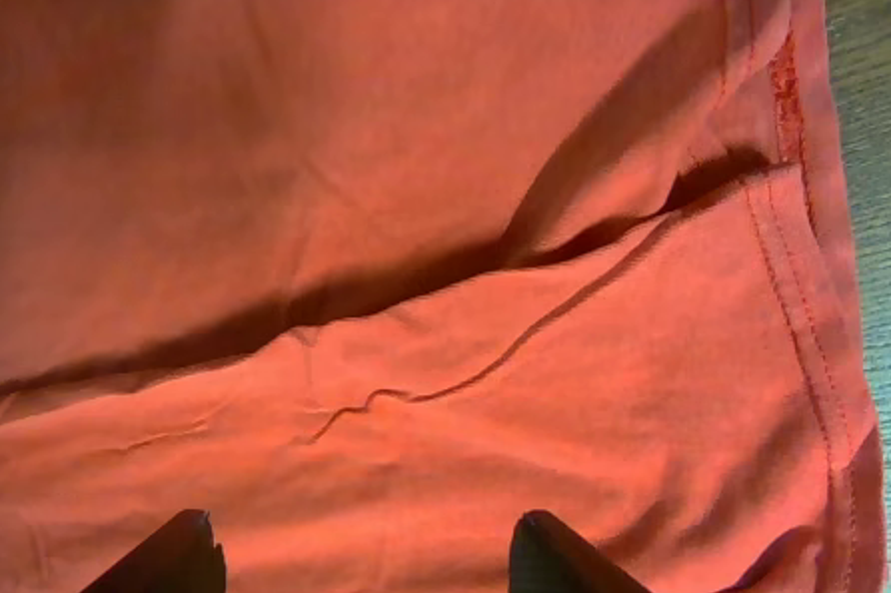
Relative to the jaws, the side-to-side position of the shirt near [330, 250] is 12mm left.
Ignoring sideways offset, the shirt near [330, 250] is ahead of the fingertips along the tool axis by 151mm.
